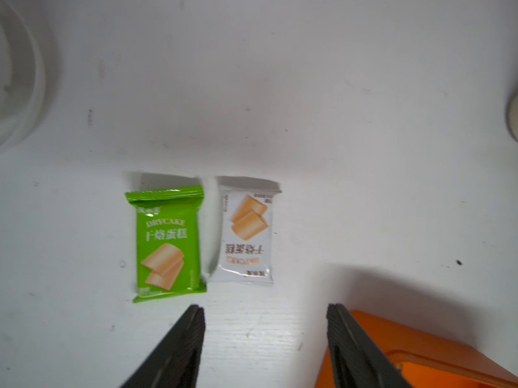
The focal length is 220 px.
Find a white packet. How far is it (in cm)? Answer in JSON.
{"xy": [243, 264], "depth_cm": 17.8}
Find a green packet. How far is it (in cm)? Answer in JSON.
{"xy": [168, 241], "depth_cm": 16.7}
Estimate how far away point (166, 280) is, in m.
0.168
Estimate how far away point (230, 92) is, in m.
0.188
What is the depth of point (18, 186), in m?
0.162
